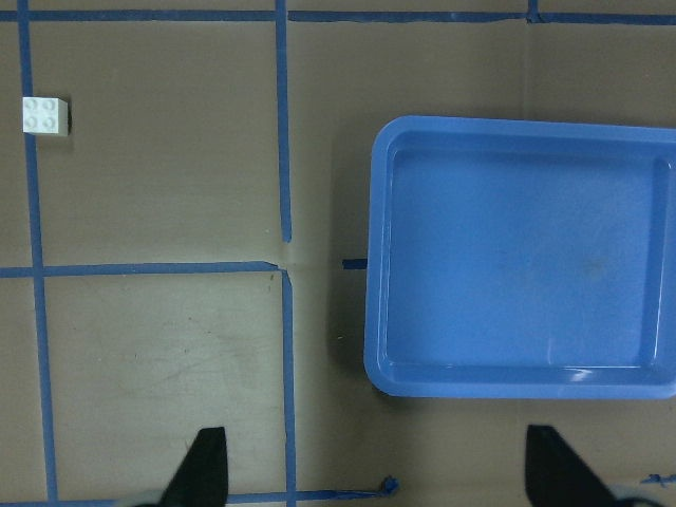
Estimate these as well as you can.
Question: With the camera turning leftward, would whatever is at the centre of the current view leave the shot earlier or later than the blue tray located at column 522, row 237?
Answer: later

Question: Which border of the frame, right or left, lies nearest the block located at column 45, row 113?
Answer: left

